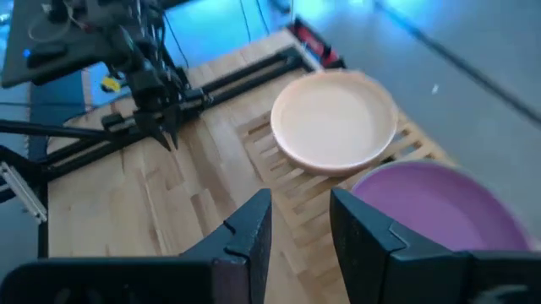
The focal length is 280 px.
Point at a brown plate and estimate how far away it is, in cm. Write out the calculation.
Position in the image: (335, 113)
Edges: (270, 123), (396, 123)
Apparent size = 396 − 270 = 126 px
Physical size ≈ 18.3 cm
Distance from the camera = focal length × physical size ÷ apparent size = 280 × 18.3 ÷ 126 = 40.7 cm
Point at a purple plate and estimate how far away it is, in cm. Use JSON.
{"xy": [421, 192], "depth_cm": 34.3}
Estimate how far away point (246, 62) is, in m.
0.82
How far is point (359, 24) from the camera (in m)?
2.18
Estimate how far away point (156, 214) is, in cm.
59.9
